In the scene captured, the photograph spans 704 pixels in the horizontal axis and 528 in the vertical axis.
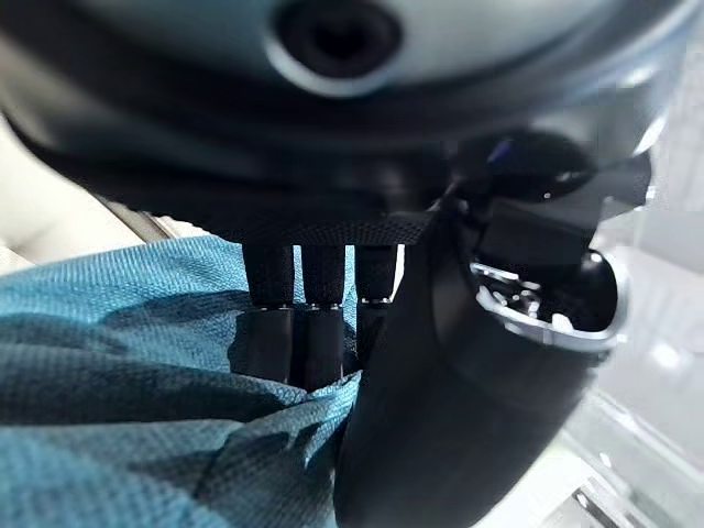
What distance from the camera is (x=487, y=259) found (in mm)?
67

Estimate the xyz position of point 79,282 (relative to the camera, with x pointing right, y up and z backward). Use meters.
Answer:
(-0.084, -0.002, -0.097)

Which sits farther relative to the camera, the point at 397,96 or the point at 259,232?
the point at 259,232

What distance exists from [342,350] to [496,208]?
0.247ft

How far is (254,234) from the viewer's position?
0.09 meters

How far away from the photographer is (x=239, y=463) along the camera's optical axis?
77 mm

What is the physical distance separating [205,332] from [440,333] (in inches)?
3.27

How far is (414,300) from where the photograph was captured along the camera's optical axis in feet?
0.23

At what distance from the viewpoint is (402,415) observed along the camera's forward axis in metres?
0.07

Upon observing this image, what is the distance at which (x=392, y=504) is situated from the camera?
8.0 cm

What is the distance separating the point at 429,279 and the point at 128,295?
0.308 ft

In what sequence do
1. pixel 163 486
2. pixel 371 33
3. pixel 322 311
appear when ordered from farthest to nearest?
pixel 322 311
pixel 163 486
pixel 371 33

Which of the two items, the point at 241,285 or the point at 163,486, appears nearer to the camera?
the point at 163,486

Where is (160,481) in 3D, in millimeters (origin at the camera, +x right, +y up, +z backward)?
(-43, -43, -69)

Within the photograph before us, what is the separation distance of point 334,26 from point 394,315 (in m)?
0.05

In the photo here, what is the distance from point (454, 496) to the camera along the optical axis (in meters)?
0.07

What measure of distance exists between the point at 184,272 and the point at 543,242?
110 mm

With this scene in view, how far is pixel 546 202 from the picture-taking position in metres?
0.06

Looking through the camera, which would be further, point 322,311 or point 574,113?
point 322,311

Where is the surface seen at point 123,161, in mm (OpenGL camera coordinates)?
(-45, 21, -61)

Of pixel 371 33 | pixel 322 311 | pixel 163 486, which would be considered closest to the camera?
pixel 371 33

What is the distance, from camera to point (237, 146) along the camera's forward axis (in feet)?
0.20
